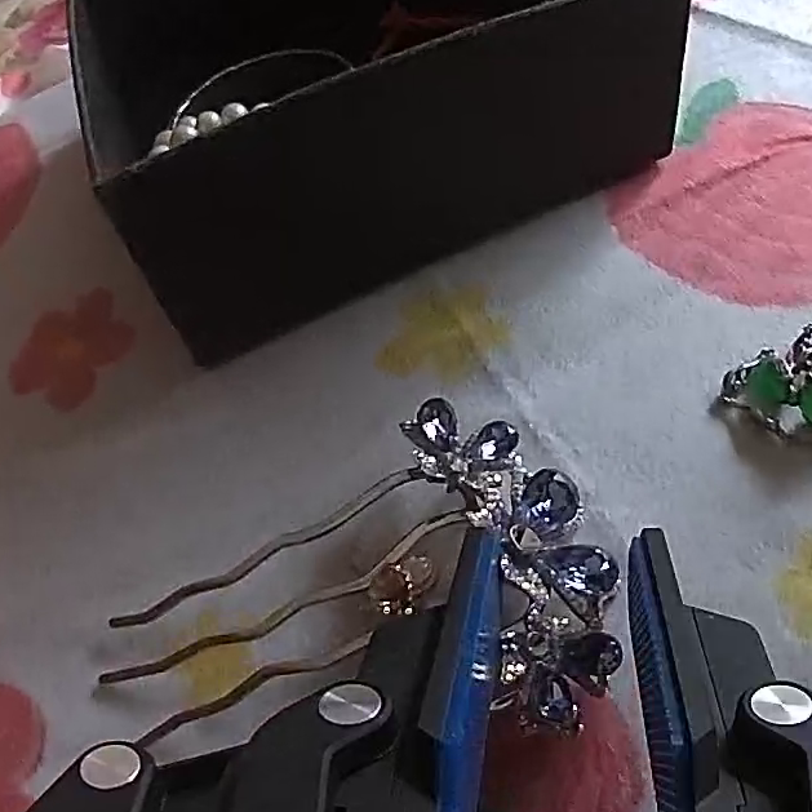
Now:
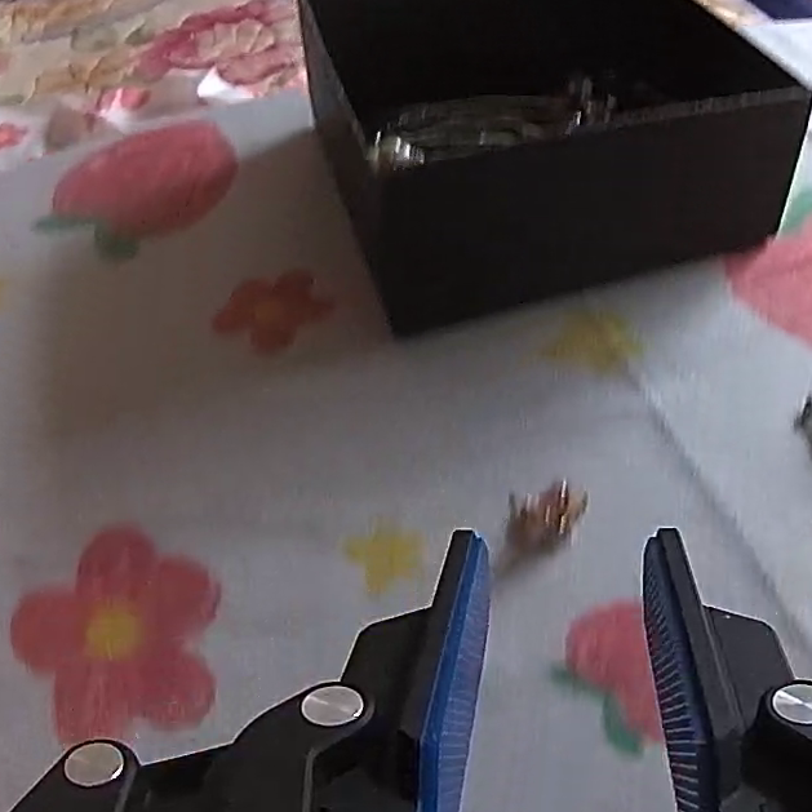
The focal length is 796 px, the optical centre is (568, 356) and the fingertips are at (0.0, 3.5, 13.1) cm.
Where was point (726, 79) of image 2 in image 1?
out of view
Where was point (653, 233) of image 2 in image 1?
[504, 180]
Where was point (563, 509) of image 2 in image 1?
[404, 586]
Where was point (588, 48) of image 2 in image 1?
out of view
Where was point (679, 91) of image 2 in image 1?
out of view
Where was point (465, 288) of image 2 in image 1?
[269, 296]
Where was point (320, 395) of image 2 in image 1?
[126, 455]
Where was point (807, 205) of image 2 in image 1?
[710, 107]
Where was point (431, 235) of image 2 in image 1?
[223, 227]
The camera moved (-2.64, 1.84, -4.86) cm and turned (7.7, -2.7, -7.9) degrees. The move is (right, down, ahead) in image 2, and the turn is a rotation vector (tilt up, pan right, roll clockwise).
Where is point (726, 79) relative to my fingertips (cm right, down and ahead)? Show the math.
In image 1: out of view, so can't triangulate
Estimated depth ≈ 24.3 cm
Right of the camera ≈ 5.1 cm
Down from the camera ≈ -9.0 cm
From the fingertips = (right, down, depth) - fingertips = (5.1, -9.0, 24.3) - (0.0, 3.5, 13.1) = (5.1, -12.5, 11.2) cm
If I closed now, would that point be between the fingertips? no
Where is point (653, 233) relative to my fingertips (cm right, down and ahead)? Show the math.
In image 1: (504, 180)
Lens distortion: small
Without the rotation = (504, 180) rotated by (-7.7, 2.7, 7.9) degrees = (559, 285)
Shift in x = 559 - 653 = -94 px
Pixels from centre = 559 - 568 = -9 px
Depth = (focal length × move right - pixels from centre × move ahead) / shift = (796 × (-2.64) - (-9) × (-4.86)) / (-94) = (-2101.44 - 43.74) / (-94) = -2145.18 / (-94) = 22.8 cm
Right of the camera = (x - centre x) × depth / focal length = (653 - 568) × 22.8 / 796 = 2.4 cm
Down from the camera = (y - centre y) × depth / focal length = (233 - 356) × 22.8 / 796 = -3.5 cm
From the fingertips = (right, down, depth) - fingertips = (2.4, -3.5, 22.8) - (0.0, 3.5, 13.1) = (2.4, -7.0, 9.7) cm
If I closed now, would that point be between the fingertips? no
